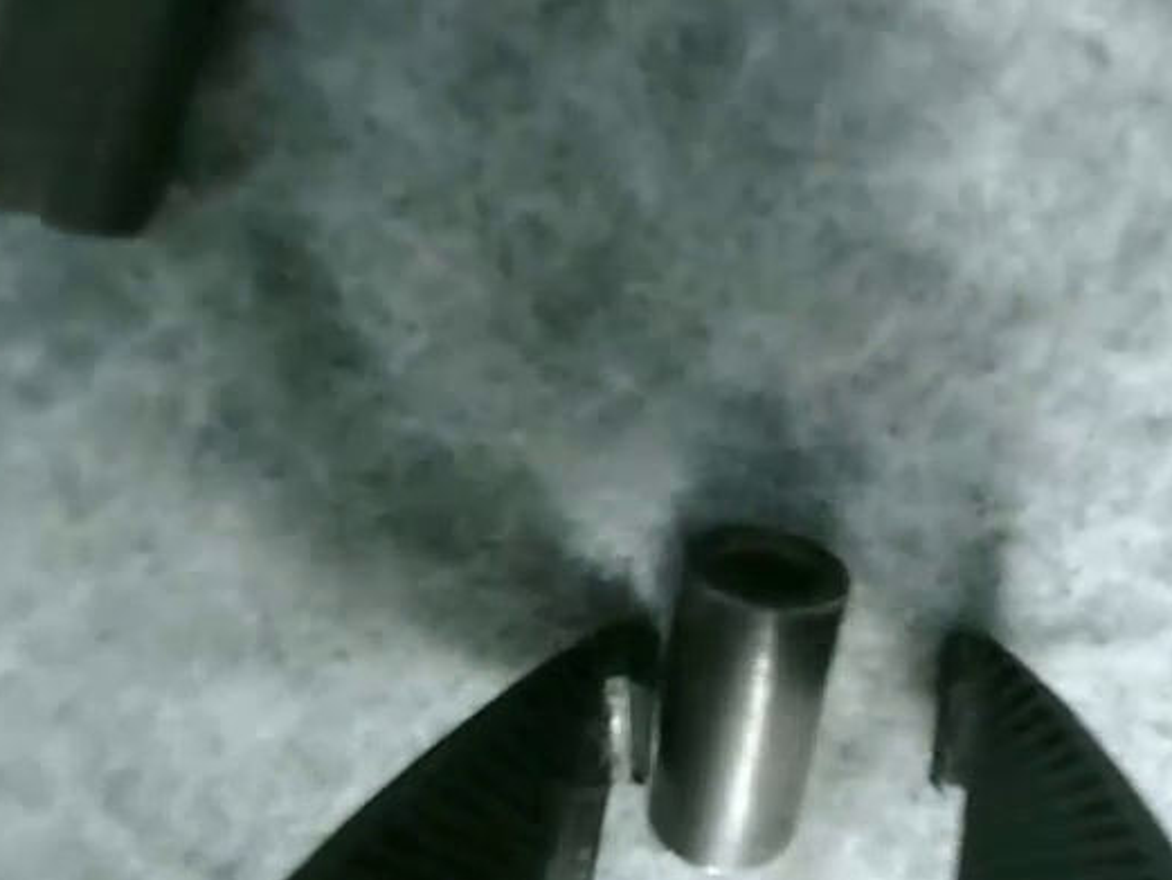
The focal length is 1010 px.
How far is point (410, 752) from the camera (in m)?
0.124
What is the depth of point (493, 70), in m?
0.087
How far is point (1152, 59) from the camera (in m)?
0.087
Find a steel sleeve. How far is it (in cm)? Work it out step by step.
Position in the image: (752, 689)
Endpoints: (703, 865), (775, 530)
Size in pixels = √((775 - 703)² + (865 - 530)²) = 343 px
Actual size ≈ 3.8 cm
Depth = focal length × actual size / size in pixels = 1010 × 3.8 / 343 = 11.2 cm
